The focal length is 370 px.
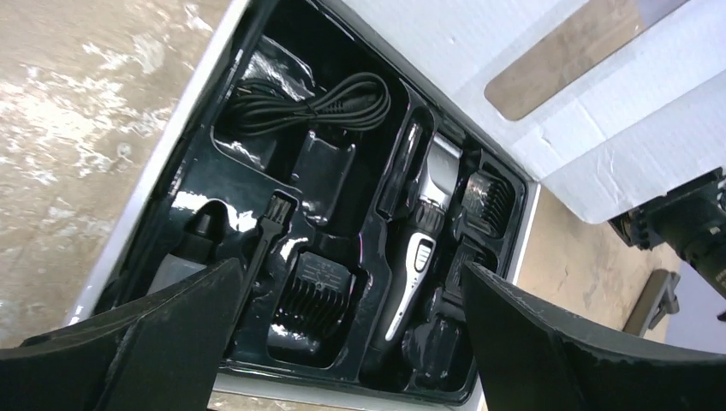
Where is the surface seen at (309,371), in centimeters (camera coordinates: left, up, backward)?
(3.3, -9.1, -20.4)

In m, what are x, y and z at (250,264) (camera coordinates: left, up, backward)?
(0.059, -0.028, -0.184)

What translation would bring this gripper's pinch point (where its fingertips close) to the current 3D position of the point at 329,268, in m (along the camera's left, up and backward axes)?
(0.016, -0.011, -0.071)

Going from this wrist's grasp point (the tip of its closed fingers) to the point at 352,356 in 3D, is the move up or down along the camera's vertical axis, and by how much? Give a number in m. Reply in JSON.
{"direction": "down", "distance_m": 0.065}

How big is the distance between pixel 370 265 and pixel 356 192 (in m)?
0.048

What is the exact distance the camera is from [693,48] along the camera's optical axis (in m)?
0.232

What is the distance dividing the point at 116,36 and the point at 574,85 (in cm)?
27.8

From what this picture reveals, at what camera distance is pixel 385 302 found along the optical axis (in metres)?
0.243

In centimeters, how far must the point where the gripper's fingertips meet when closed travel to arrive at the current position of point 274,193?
6.6

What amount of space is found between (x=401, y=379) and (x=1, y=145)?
0.253m

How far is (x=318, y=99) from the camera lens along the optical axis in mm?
226

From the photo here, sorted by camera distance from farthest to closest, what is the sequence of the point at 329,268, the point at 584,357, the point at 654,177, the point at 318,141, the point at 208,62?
the point at 654,177, the point at 318,141, the point at 329,268, the point at 208,62, the point at 584,357

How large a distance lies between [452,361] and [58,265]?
0.257 meters

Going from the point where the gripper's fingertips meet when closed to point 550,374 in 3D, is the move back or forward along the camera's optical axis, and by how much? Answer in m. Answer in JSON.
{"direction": "back", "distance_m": 0.071}

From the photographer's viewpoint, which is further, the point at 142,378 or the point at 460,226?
the point at 460,226

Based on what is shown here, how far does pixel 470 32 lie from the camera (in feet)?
0.704

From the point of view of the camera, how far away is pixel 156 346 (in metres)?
0.087

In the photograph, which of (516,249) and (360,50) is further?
(516,249)

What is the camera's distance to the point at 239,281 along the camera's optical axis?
14.6 centimetres

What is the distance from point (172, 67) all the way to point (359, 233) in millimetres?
142

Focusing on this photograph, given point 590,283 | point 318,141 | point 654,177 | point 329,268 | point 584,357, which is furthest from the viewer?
point 590,283

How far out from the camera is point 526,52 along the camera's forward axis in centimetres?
22.7

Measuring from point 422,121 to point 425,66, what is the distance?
3.7cm

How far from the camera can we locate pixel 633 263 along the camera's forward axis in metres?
0.608

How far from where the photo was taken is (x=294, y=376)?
7.77 inches

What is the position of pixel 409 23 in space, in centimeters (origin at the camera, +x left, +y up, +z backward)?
(-2.3, 10.6, -20.9)

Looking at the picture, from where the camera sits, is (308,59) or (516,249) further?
(516,249)
